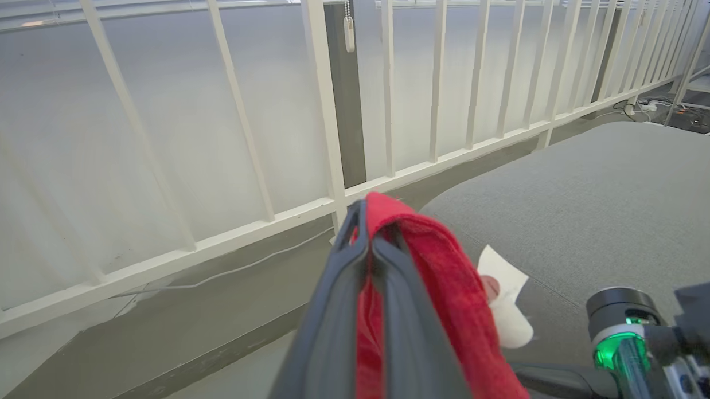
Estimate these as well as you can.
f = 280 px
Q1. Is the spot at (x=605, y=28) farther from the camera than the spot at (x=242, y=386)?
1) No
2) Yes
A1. 2) Yes

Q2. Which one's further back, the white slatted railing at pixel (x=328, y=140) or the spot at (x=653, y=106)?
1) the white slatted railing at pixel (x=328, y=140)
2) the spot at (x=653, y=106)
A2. 2) the spot at (x=653, y=106)

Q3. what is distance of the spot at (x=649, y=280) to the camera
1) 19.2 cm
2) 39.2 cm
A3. 2) 39.2 cm

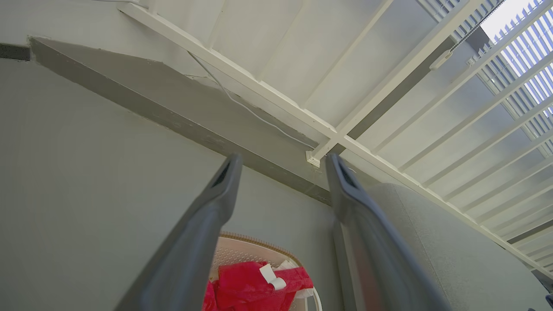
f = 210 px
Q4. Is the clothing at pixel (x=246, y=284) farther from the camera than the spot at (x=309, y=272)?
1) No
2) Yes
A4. 1) No

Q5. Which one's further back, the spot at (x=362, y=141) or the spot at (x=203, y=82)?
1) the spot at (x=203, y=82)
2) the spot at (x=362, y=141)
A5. 2) the spot at (x=362, y=141)

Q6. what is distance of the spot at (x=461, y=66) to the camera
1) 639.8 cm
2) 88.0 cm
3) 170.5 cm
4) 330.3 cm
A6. 2) 88.0 cm

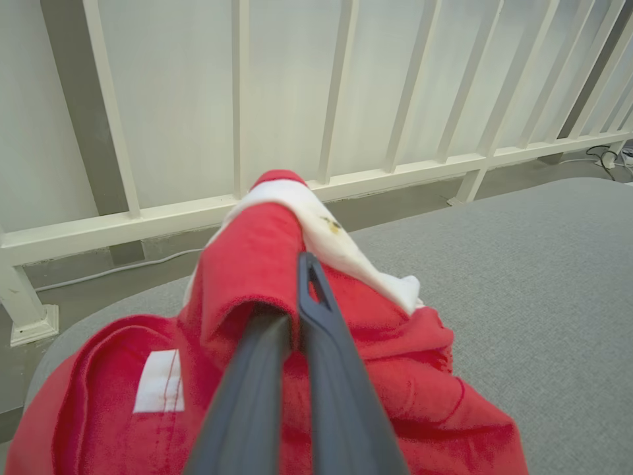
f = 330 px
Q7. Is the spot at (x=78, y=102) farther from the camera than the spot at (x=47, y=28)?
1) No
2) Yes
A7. 2) Yes

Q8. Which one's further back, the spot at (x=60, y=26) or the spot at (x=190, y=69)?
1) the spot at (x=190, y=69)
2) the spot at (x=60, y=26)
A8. 1) the spot at (x=190, y=69)

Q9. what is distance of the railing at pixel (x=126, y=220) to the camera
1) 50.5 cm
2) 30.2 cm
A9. 1) 50.5 cm

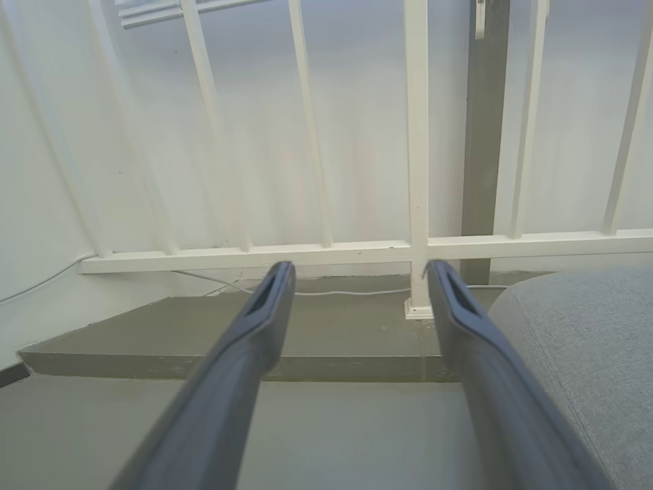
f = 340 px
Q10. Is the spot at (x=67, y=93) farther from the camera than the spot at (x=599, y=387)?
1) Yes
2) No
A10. 1) Yes

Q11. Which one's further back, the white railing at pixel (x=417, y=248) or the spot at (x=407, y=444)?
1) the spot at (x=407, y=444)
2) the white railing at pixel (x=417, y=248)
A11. 2) the white railing at pixel (x=417, y=248)

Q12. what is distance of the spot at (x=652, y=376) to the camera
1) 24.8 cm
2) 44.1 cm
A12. 1) 24.8 cm

